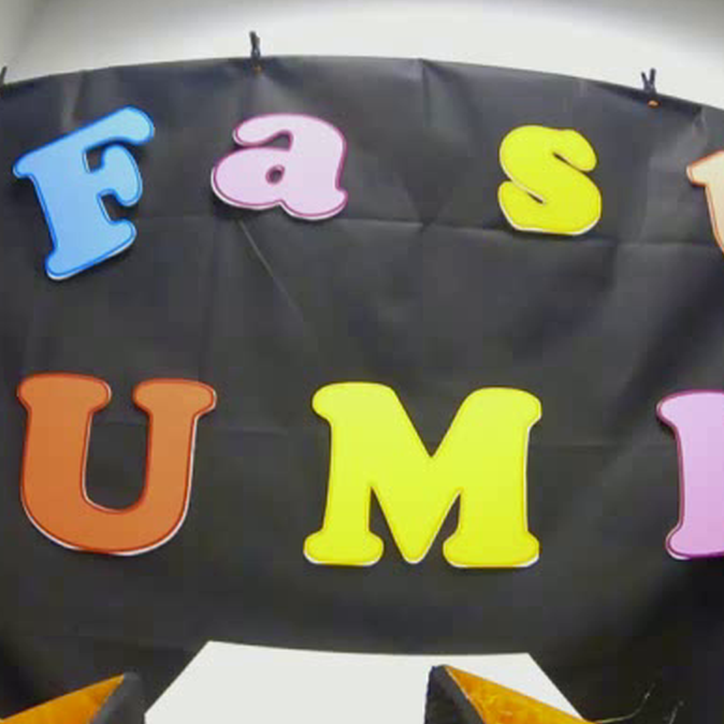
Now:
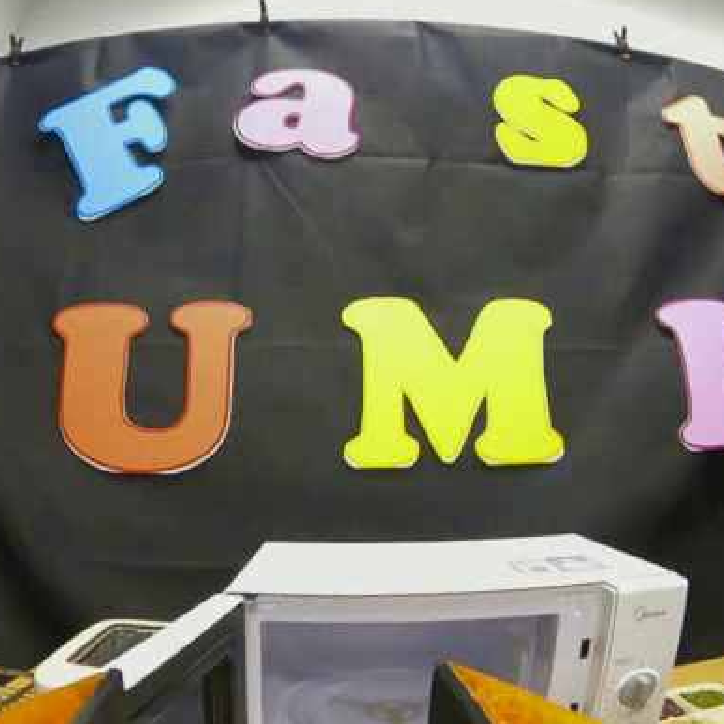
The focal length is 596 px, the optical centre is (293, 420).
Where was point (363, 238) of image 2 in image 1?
[343, 312]
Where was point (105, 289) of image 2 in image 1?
[71, 357]
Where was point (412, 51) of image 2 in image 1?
[414, 95]
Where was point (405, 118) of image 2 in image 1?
[400, 174]
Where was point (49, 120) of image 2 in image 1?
[24, 165]
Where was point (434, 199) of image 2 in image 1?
[425, 269]
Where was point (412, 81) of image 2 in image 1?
[411, 131]
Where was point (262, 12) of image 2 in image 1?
[254, 46]
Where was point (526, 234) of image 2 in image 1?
[523, 312]
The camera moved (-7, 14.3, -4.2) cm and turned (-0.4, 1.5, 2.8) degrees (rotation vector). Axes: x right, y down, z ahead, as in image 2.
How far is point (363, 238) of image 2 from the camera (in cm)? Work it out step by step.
Same point in image 1: (343, 312)
Lens distortion: too large to triangulate
Depth ≈ 91.0 cm
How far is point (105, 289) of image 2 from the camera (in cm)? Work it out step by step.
Same point in image 1: (71, 357)
Lens distortion: too large to triangulate
Depth ≈ 92.0 cm
